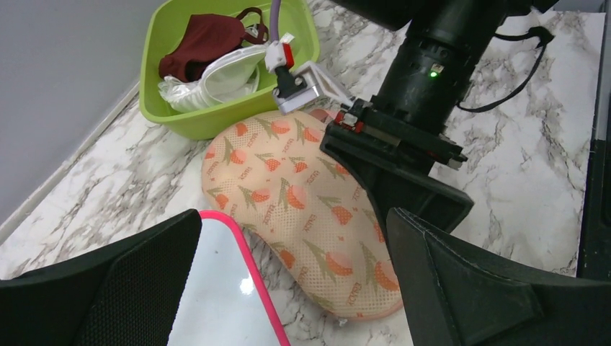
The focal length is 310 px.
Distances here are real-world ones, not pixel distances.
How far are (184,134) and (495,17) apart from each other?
403 mm

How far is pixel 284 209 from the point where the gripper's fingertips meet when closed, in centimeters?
19.5

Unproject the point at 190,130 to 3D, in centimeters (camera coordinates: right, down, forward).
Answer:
(-16.9, -6.7, 44.6)

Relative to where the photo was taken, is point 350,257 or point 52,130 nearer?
point 350,257

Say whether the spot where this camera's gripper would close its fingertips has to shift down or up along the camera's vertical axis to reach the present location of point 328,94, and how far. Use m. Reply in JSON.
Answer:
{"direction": "up", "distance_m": 0.082}

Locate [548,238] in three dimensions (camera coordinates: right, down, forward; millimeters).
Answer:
(247, 64, 317)

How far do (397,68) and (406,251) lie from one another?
148mm

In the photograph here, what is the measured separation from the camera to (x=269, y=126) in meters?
0.423

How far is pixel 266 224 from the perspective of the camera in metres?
0.346

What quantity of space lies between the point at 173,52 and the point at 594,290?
23.97 inches

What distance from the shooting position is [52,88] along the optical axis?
0.508 meters

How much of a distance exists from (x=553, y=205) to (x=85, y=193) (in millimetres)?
639

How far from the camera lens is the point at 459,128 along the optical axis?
0.407 m

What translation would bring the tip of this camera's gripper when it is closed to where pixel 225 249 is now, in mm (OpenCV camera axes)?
(-51, 33, 71)

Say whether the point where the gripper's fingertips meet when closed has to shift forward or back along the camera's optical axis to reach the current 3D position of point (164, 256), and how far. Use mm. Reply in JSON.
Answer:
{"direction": "back", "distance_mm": 37}

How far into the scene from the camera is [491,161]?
0.375 meters

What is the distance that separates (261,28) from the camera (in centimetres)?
57.7

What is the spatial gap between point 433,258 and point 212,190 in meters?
0.330

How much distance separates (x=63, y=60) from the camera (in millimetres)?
511

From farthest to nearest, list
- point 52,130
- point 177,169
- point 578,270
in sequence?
point 52,130
point 177,169
point 578,270

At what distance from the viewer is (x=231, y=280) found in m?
0.217

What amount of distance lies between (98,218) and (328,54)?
0.449 metres

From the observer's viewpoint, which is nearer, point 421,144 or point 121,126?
point 421,144

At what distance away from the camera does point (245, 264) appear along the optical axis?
21.9 cm

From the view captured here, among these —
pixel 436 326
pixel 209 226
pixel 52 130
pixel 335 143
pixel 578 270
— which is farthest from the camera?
pixel 52 130

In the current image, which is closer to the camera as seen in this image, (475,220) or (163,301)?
(163,301)

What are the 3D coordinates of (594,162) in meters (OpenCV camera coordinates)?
(0.321, -0.016, 0.347)
